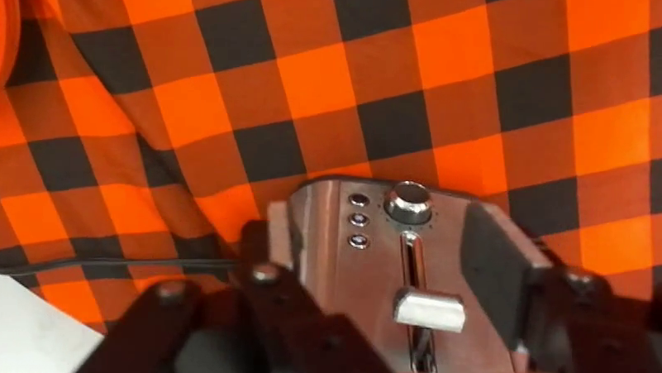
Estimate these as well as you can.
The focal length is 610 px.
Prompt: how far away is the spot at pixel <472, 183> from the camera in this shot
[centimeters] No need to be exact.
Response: around 39 cm

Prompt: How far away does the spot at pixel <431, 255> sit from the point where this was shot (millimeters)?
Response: around 327 mm

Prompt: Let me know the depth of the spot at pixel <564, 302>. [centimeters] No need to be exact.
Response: around 12 cm

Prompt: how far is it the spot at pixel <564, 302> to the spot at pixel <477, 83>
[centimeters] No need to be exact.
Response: around 25 cm

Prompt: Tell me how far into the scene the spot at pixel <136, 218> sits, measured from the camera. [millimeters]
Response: around 423 mm

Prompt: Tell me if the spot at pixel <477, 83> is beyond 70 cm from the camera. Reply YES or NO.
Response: NO

